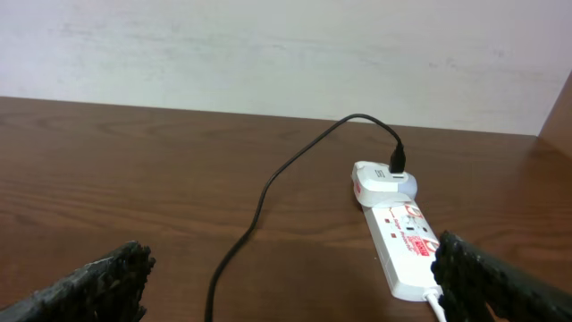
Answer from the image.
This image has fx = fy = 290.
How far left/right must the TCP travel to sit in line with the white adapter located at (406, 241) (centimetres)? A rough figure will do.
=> Right: 12 cm
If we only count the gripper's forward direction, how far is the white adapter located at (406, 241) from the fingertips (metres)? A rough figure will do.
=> 0.16 m
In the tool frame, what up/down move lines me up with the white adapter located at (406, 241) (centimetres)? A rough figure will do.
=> Down: 12 cm
